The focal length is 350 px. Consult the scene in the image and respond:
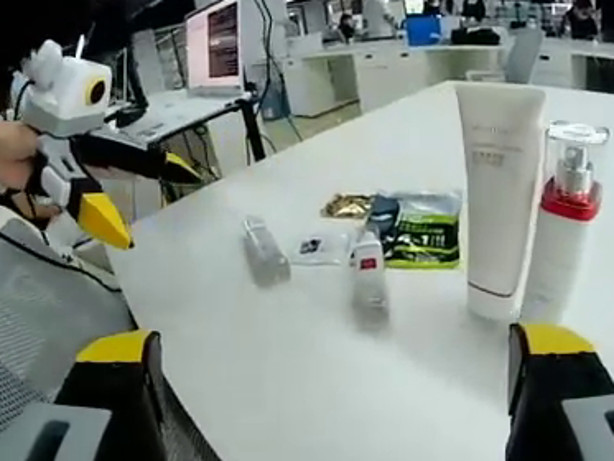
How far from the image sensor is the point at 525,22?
3.94m

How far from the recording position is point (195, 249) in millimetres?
471

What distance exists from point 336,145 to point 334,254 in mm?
386

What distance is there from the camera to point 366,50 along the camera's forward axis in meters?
2.84

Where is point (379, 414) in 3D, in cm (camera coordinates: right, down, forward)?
(4.8, 13.2, 22.0)

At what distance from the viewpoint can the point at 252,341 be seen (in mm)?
309

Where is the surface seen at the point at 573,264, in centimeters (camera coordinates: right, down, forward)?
(16.3, 2.8, 16.9)

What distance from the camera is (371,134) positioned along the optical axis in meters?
0.74

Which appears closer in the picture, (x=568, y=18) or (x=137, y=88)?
(x=137, y=88)

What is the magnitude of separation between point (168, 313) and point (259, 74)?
4187mm

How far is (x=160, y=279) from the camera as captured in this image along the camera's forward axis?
16.69 inches

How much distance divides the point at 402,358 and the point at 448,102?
792 millimetres

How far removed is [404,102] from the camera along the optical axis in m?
0.92

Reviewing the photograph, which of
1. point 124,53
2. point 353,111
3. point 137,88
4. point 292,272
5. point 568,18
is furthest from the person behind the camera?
point 353,111

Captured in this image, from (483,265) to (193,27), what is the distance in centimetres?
94.2

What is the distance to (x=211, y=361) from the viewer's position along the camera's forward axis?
0.29 meters

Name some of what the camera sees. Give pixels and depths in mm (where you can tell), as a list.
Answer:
- white tube (499, 196): 203 mm
- red-collared pump bottle (565, 216): 161 mm
- mesh chair (2, 344)

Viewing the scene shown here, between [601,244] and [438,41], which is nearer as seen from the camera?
[601,244]
